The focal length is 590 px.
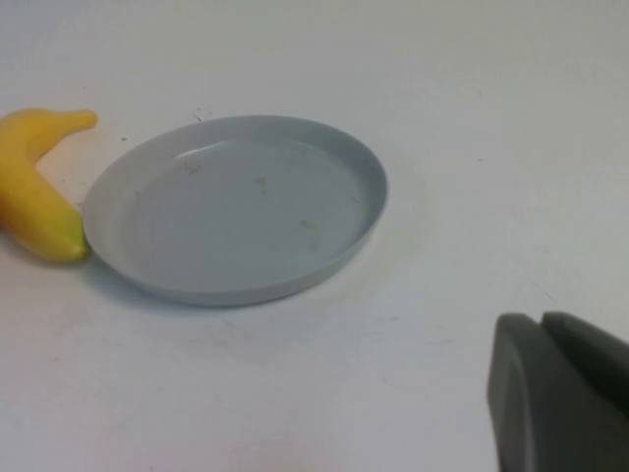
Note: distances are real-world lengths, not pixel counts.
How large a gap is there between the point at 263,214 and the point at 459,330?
14.9cm

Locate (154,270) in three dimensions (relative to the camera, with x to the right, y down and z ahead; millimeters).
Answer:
(-93, 13, 354)

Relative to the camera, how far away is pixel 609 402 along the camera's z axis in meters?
0.083

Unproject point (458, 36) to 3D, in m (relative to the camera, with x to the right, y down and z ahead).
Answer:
(0.150, -0.218, 0.618)

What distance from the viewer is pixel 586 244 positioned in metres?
0.366

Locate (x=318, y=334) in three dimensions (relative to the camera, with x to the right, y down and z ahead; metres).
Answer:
(0.003, 0.046, 0.316)

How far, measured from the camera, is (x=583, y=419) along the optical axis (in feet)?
0.254

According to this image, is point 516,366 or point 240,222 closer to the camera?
point 516,366

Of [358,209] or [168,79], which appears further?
[168,79]

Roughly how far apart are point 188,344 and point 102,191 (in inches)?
5.59

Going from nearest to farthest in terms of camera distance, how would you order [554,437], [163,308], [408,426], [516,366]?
[554,437], [516,366], [408,426], [163,308]

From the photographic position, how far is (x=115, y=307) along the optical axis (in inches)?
13.26

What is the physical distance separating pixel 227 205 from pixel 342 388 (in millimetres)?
165

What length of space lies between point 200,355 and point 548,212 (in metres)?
0.240

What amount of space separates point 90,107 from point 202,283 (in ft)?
0.860

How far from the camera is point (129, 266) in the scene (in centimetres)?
35.6

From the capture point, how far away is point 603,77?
1.766ft

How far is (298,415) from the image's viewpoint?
28.0 centimetres

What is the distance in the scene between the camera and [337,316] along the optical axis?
1.070 ft

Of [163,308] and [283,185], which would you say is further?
[283,185]

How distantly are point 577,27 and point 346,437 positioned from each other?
21.39 inches

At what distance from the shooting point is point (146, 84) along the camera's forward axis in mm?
554

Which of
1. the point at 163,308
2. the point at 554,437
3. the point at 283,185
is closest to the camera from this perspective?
the point at 554,437
